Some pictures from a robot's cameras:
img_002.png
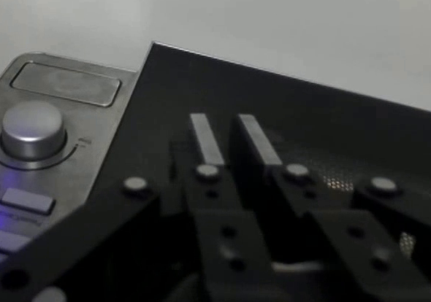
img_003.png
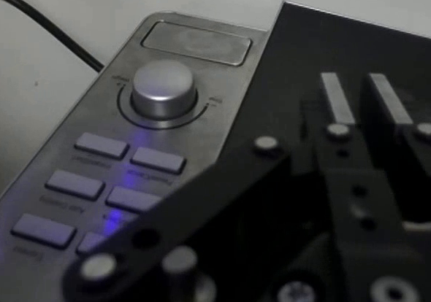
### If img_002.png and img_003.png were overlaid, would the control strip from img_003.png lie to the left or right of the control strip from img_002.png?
right

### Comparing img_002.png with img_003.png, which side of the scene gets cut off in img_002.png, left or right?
left

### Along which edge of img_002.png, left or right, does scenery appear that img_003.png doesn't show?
right

